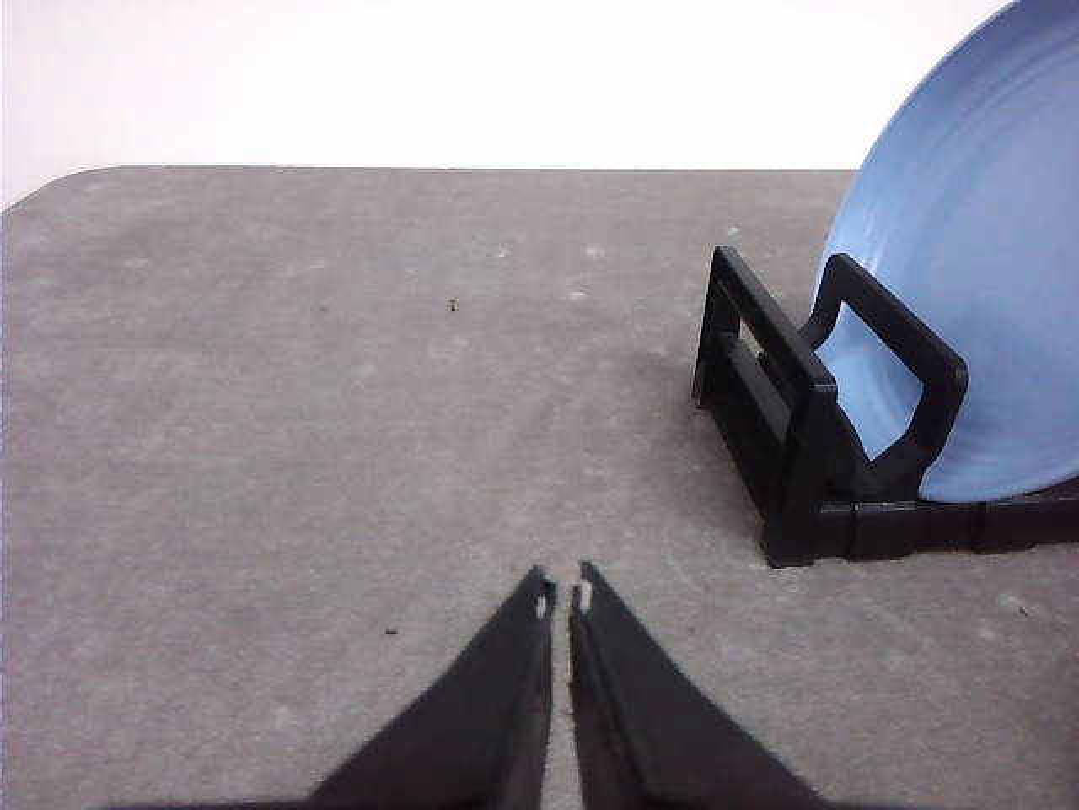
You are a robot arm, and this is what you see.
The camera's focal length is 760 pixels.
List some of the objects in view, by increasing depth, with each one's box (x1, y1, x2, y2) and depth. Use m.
- black dish rack: [693, 246, 1079, 567], 0.261 m
- light blue plate: [819, 0, 1079, 501], 0.335 m

